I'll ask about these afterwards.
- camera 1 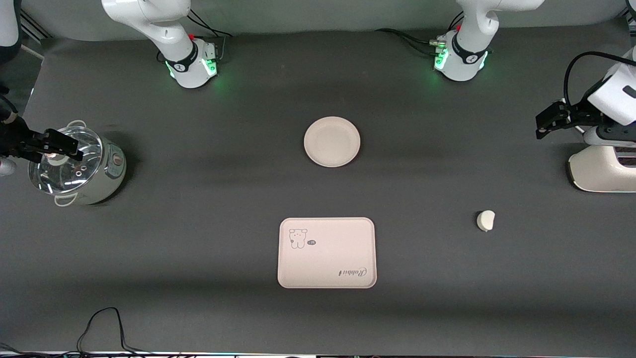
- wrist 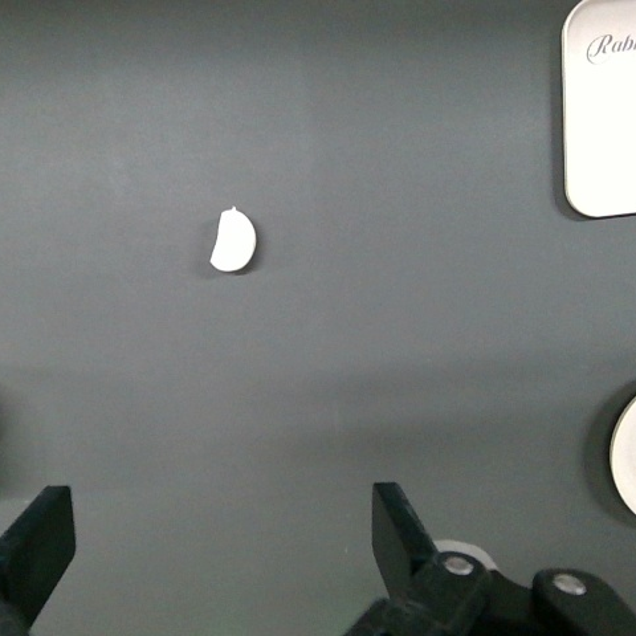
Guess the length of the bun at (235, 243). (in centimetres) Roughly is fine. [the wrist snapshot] around 6 cm
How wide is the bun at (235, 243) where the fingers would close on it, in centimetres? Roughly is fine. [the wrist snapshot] around 4 cm
